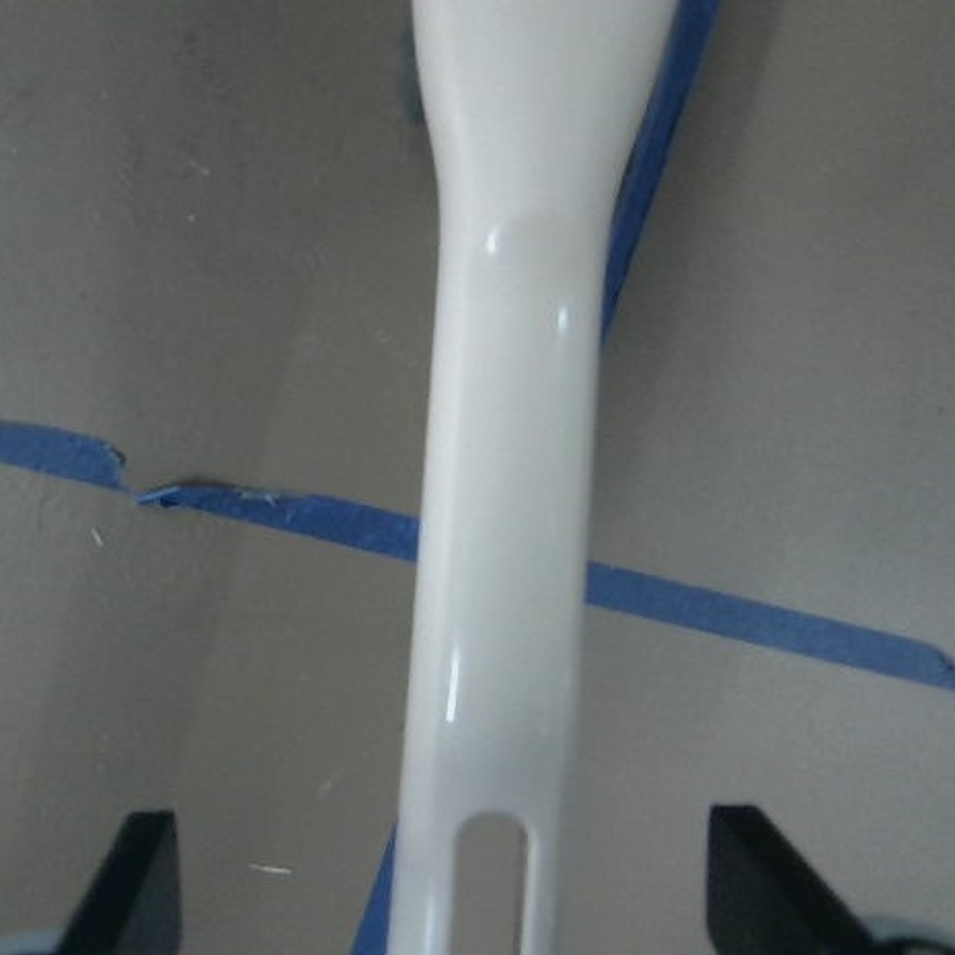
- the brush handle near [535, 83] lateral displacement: right 1.0 cm
